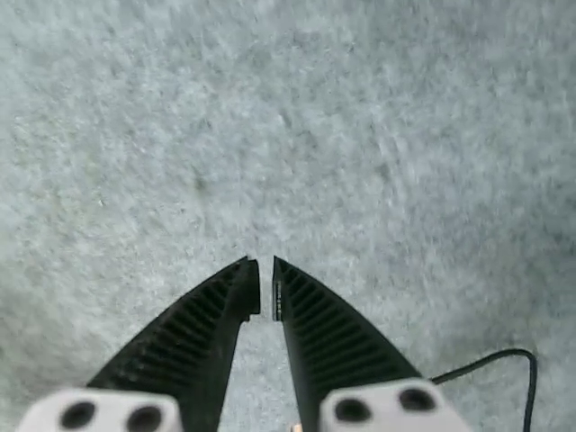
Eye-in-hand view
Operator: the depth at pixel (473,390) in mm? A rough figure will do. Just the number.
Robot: 253
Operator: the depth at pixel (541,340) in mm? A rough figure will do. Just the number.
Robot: 235
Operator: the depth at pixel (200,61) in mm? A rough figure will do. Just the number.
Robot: 189
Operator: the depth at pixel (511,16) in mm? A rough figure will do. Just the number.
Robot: 170
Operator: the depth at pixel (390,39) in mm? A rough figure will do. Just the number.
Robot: 178
